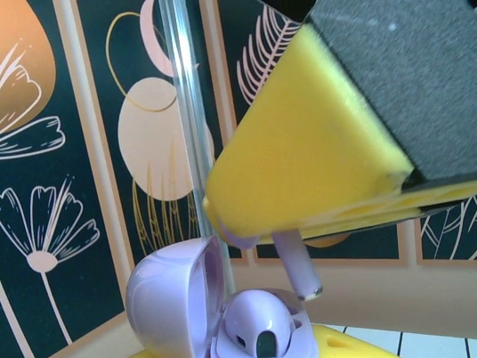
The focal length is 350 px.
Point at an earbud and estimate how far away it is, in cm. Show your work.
Location: (258, 321)
Endpoints: (226, 312), (291, 335)
Apparent size = √((291 - 226)² + (335 - 312)²) = 69 px
Physical size ≈ 1.3 cm
Depth = focal length · physical size / apparent size = 350 · 1.3 / 69 = 6.6 cm
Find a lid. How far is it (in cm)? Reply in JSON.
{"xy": [175, 287], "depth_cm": 6.4}
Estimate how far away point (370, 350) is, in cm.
7.4
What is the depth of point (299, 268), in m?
0.079
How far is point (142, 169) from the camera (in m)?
0.674
